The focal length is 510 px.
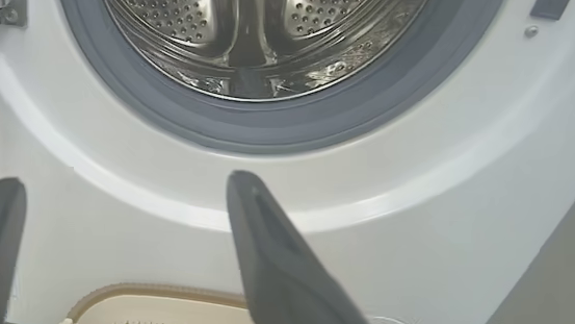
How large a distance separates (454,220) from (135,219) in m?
0.27

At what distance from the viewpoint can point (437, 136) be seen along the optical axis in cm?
46.3

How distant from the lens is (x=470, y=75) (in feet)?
1.42

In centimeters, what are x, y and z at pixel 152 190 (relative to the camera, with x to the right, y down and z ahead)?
(-12.0, 2.7, 46.1)

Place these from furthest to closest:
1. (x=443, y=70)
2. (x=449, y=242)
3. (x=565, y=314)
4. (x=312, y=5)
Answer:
(x=565, y=314) > (x=312, y=5) > (x=449, y=242) > (x=443, y=70)

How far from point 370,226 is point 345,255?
41 millimetres

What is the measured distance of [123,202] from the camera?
1.465ft

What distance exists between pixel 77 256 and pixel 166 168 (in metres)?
0.14

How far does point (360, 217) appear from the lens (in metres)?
0.49

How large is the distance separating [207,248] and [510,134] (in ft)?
0.87

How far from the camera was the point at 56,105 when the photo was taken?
392mm

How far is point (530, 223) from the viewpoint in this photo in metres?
0.51

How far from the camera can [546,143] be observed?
0.46m

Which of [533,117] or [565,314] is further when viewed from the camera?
[565,314]

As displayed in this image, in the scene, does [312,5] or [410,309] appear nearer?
[410,309]

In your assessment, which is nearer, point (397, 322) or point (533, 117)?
point (533, 117)

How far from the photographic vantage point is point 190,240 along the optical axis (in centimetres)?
48.5

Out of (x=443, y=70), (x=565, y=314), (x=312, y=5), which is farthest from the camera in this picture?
(x=565, y=314)

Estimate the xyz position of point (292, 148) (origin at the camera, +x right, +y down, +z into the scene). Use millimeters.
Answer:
(3, -12, 456)

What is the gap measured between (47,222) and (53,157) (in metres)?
0.08

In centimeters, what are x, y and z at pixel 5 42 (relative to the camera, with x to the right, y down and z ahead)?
(-21.2, -8.9, 35.0)

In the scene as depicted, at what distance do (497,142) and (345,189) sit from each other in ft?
0.40

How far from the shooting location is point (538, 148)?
461 millimetres
